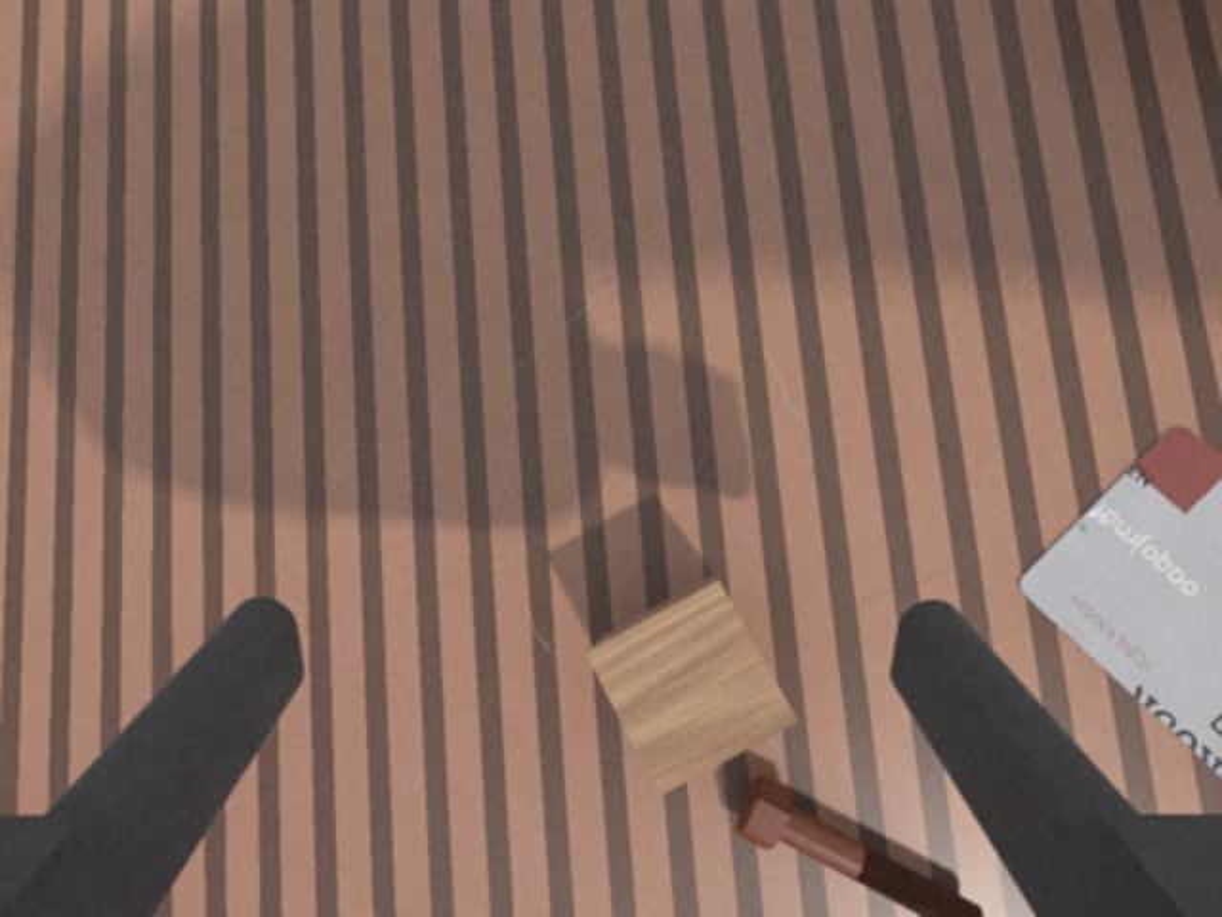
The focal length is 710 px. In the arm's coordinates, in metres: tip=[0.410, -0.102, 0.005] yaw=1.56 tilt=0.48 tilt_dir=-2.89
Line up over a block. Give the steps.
Block: at (690, 684)
Spot straight below the gripper: (633, 607)
Error right in the picture ≈ 0.014 m
Error up in the picture ≈ -0.013 m
Picture right, in the arm's axes = (cos(yaw), sin(yaw)) = (cos(1.56), sin(1.56)) = (0.011, 1.000)
Picture up, in the arm's axes = (-sin(yaw), cos(yaw)) = (-1.000, 0.011)
Move = error right × picture right + error up × picture up = 0.014 × (0.011, 1.000) + (-0.013) × (-1.000, 0.011) = (0.013, 0.014) m
Target = tip + move = (0.410, -0.102) + (0.013, 0.014) = (0.423, -0.088) m
Distance to move = √(0.013² + 0.014²) = 0.019 m
Lined up before the move (within 0.02 m)? 0.019 < 0.02, so yes
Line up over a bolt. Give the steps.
Bolt: at (841, 853)
Spot straight below the gripper: (633, 607)
Error right in the picture ≈ 0.046 m
Error up in the picture ≈ -0.051 m
Picture right, in the arm's axes = (cos(yaw), sin(yaw)) = (cos(1.56), sin(1.56)) = (0.011, 1.000)
Picture up, in the arm's axes = (-sin(yaw), cos(yaw)) = (-1.000, 0.011)
Move = error right × picture right + error up × picture up = 0.046 × (0.011, 1.000) + (-0.051) × (-1.000, 0.011) = (0.052, 0.045) m
Target = tip + move = (0.410, -0.102) + (0.052, 0.045) = (0.462, -0.057) m
Distance to move = √(0.052² + 0.045²) = 0.069 m
Lined up before the move (within 0.02 m)? 0.069 ≥ 0.02, so no
